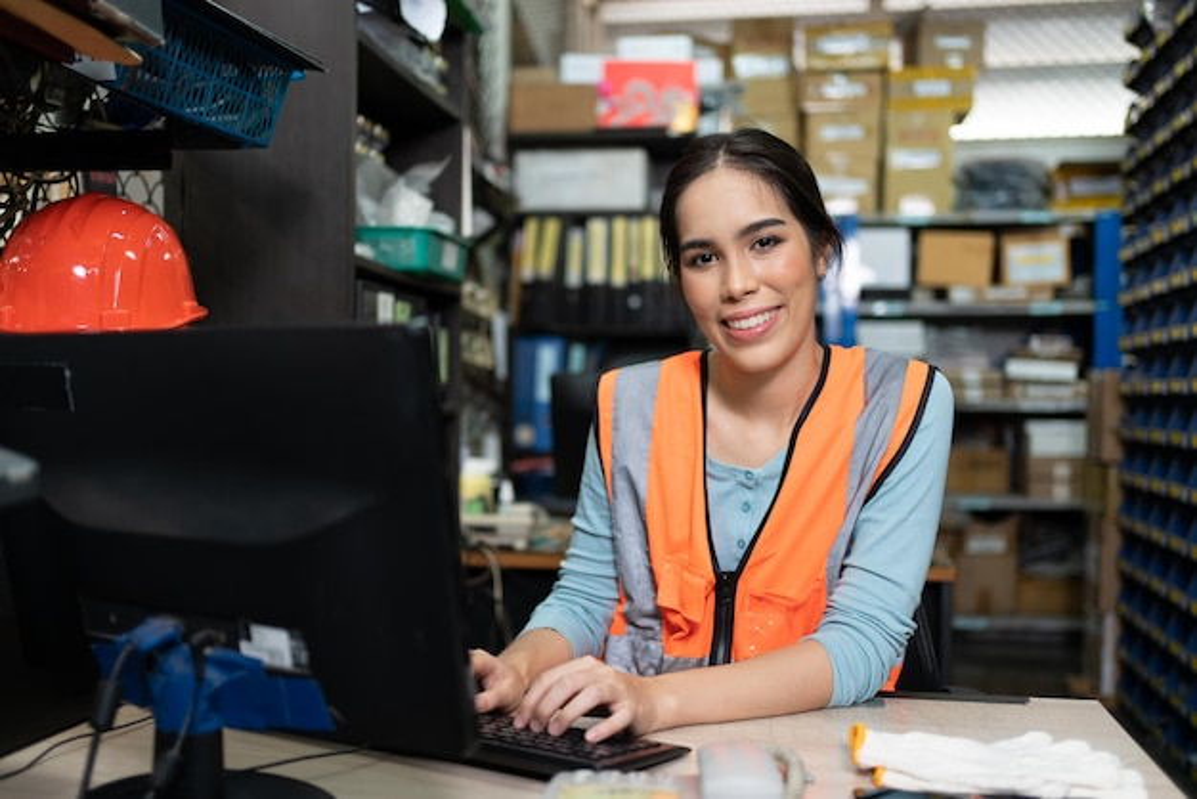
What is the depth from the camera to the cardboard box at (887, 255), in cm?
496.9
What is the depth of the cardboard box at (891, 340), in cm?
500.4
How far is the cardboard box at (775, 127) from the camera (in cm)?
503.5
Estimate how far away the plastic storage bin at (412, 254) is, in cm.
231.6
